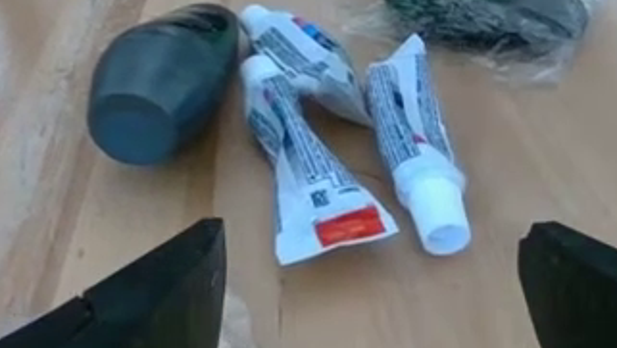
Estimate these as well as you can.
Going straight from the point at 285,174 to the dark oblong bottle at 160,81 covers 5 centimetres.
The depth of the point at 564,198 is 21 centimetres.
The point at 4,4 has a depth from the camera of 34 centimetres.
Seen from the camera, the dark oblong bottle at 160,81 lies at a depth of 21 centimetres.
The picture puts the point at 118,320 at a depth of 7 centimetres.
